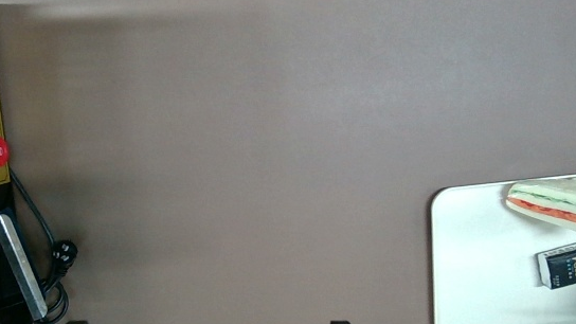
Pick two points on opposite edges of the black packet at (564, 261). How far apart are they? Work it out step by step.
Physical span ≈ 5.6 cm
Edge pixels: (560, 246), (570, 284)
Span in pixels = sqrt((570 - 560)^2 + (284 - 246)^2) = 39 px
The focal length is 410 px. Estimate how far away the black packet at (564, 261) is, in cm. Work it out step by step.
Depth = focal length * physical span / span in pixels = 410 * 5.6 / 39 = 58.9 cm
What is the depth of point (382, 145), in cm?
59.7
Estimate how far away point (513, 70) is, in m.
0.588
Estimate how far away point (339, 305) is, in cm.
63.3
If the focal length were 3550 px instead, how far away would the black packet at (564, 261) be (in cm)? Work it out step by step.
Depth = focal length * physical span / span in pixels = 3550 * 5.6 / 39 = 509.7 cm
